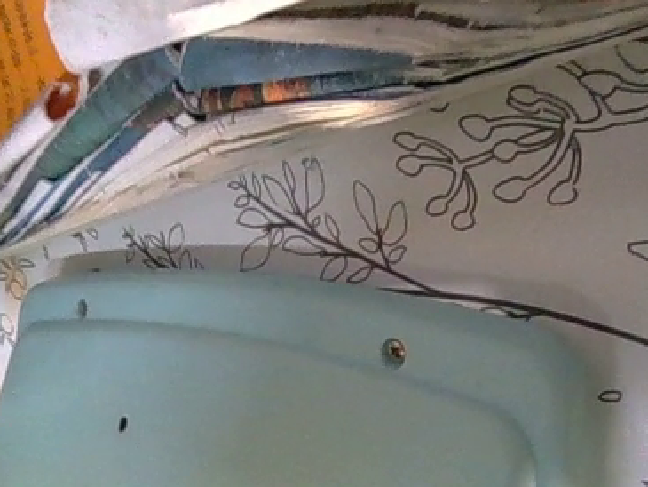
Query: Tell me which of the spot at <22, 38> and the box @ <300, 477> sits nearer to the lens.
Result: The box @ <300, 477> is closer.
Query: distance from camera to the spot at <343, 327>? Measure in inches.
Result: Depth: 3.8in.
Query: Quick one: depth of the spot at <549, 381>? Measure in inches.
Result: Depth: 3.2in.
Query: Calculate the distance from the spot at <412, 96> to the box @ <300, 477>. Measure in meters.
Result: approx 0.051m
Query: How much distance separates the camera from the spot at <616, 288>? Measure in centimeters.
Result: Around 8.2cm.
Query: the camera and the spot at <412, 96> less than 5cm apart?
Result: no
